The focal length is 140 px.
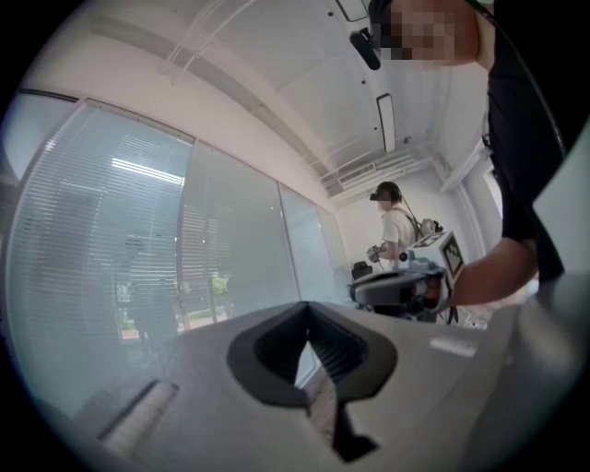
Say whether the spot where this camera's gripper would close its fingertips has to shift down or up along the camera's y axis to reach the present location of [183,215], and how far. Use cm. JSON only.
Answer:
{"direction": "up", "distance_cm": 15.7}

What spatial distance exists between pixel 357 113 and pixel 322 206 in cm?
192.2

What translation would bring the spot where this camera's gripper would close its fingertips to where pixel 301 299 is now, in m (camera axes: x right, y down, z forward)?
(0.031, 0.633, 1.226)

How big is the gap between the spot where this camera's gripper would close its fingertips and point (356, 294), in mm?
78

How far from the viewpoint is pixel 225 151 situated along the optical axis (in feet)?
3.822

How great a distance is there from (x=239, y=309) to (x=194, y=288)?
0.325 metres

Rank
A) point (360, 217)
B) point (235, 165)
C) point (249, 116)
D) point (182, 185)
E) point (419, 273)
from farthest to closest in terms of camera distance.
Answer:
point (360, 217) → point (249, 116) → point (235, 165) → point (182, 185) → point (419, 273)

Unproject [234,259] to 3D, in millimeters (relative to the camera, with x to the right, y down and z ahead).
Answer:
(-450, 196, 928)

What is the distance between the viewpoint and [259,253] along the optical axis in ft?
3.724

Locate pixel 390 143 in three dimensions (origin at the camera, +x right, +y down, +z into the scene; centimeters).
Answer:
(161.0, -155.0, 192.4)

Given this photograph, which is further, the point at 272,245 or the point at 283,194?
the point at 283,194

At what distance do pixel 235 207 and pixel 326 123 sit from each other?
232.3 centimetres

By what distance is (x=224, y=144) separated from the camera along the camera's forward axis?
1.183m

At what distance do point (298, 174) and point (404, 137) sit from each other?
2644 millimetres

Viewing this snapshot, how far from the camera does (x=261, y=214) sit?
131.9 centimetres

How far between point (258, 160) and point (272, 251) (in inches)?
44.61

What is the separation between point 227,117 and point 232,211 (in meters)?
1.336

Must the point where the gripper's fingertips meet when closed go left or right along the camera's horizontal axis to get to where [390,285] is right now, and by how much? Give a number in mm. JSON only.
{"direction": "right", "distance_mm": 98}

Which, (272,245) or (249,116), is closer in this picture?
(272,245)

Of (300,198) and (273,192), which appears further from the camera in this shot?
(300,198)

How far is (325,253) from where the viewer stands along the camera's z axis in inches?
86.12

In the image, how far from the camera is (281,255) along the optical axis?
1.346 metres

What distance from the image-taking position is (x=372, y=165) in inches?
114.80

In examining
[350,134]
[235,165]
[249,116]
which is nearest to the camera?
[235,165]

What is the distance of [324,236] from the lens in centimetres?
239.8

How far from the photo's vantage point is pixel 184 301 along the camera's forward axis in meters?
0.568

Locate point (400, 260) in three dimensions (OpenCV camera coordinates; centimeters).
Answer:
(17.6, 4.9, 20.5)
